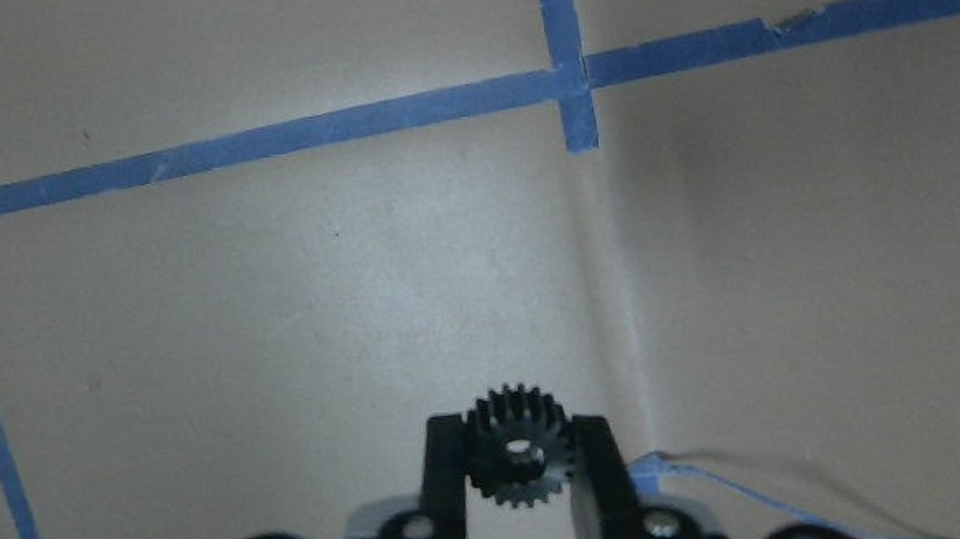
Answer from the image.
Input: Which way should you move, and how far in each direction, so you point directly at the small black bearing gear located at (520,442)? Answer in a sentence.
Output: For a straight-on approach to the small black bearing gear located at (520,442), shift the end effector 0.0 centimeters right and 0.8 centimeters up.
Input: camera to the small black bearing gear located at (520,442) distance pls
Answer in a sentence.
Output: The camera sees the small black bearing gear located at (520,442) at a depth of 15.2 centimeters.
